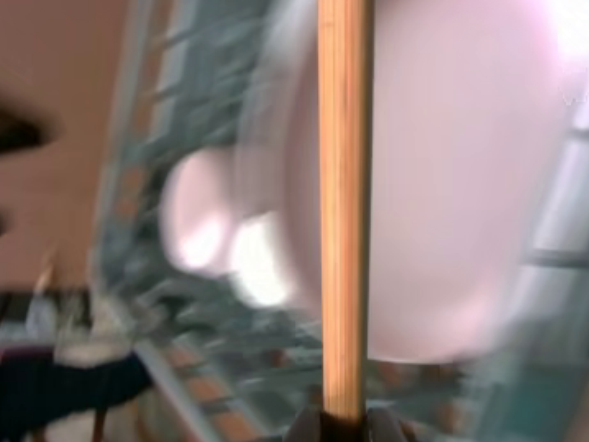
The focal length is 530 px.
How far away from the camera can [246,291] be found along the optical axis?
12.67 inches

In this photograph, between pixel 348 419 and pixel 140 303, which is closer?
pixel 348 419

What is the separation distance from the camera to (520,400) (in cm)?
24.3

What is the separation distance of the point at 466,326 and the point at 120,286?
0.454 meters

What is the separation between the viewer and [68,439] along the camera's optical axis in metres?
2.255

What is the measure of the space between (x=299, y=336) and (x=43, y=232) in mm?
440

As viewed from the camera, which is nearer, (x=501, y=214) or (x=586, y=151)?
(x=586, y=151)

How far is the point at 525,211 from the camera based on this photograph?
22.6 centimetres

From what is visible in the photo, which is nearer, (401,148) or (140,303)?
(401,148)

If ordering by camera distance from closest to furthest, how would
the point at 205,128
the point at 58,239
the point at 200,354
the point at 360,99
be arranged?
the point at 360,99
the point at 200,354
the point at 205,128
the point at 58,239

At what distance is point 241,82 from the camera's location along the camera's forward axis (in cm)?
50.3

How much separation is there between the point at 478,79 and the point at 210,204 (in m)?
0.236

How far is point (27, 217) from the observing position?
27.64 inches

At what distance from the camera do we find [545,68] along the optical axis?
0.710 feet

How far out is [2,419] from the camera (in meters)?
1.702

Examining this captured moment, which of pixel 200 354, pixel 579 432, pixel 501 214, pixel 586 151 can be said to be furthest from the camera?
pixel 200 354

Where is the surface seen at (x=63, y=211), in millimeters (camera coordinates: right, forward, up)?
(-298, 721, 12)

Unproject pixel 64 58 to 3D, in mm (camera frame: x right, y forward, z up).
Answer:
(-265, 650, 188)

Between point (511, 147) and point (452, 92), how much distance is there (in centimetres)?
3.5

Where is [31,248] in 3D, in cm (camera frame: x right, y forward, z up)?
(-33.9, 72.1, -3.7)

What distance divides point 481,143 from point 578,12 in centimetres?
6.3

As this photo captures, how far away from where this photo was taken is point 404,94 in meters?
0.233

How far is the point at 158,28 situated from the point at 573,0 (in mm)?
475
